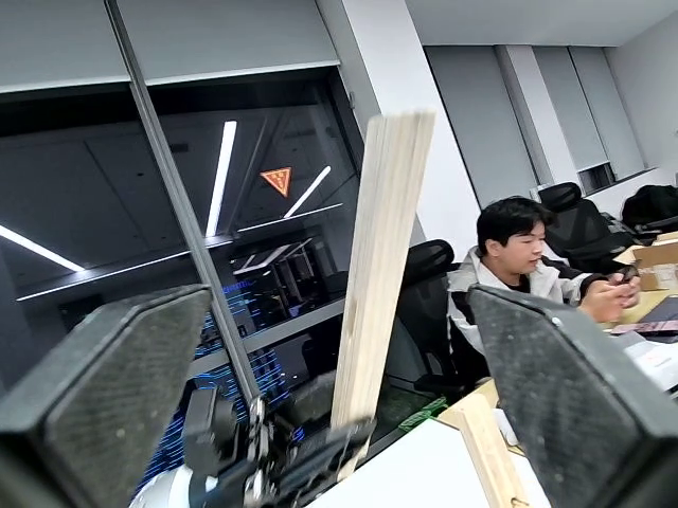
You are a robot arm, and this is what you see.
[request] Estimate depth: point (629,259). Answer in cm.
[reply] Roughly 109.0 centimeters.
[request] I need the actual distance from point (564,300) to point (281,455), not the on-screen one. Answer in cm.
[reply] Roughly 130.9 centimeters.
[request] What is the distance between point (629,259) and point (403,118), measured point to point? Answer in cm.
[reply] Roughly 136.3 centimeters.
